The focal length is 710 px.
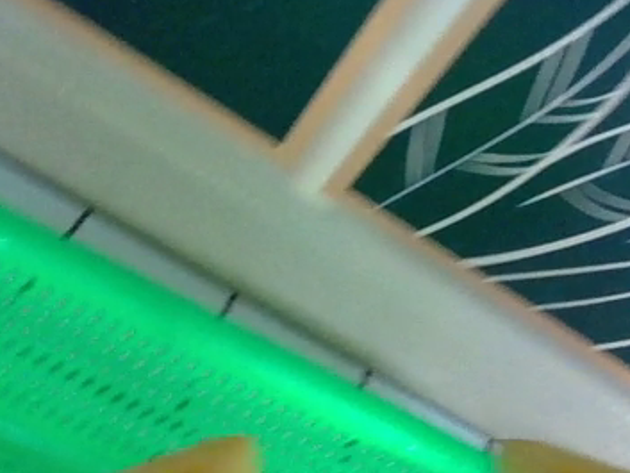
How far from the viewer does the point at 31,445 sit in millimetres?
322

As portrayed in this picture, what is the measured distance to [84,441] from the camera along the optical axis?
1.076 ft

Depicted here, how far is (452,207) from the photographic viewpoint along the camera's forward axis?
0.37m

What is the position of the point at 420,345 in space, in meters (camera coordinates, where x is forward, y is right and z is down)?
(0.429, 0.065, 0.066)

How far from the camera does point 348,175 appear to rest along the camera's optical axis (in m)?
0.37

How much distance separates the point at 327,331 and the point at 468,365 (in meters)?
0.09

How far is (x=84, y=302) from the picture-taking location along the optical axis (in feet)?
0.94

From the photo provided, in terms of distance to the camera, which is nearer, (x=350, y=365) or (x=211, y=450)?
(x=211, y=450)

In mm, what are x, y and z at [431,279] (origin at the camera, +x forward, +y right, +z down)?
(396, 66, 24)

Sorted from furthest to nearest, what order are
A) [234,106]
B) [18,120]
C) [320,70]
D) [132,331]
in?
[18,120] → [234,106] → [320,70] → [132,331]

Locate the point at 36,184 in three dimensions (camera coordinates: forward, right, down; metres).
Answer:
(0.419, -0.161, -0.030)

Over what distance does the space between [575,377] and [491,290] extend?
82mm

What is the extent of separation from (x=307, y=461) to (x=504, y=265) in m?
0.15

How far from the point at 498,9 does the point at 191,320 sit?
0.18 m

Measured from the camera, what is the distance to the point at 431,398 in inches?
17.99

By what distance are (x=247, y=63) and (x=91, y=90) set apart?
0.289 ft

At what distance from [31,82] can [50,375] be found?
0.526ft

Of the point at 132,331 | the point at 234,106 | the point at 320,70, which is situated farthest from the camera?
the point at 234,106

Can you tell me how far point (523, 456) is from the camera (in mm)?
83

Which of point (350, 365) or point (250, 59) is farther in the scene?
point (350, 365)

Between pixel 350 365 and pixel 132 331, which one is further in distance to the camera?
pixel 350 365

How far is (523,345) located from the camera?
0.41m

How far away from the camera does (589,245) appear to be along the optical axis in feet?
1.19
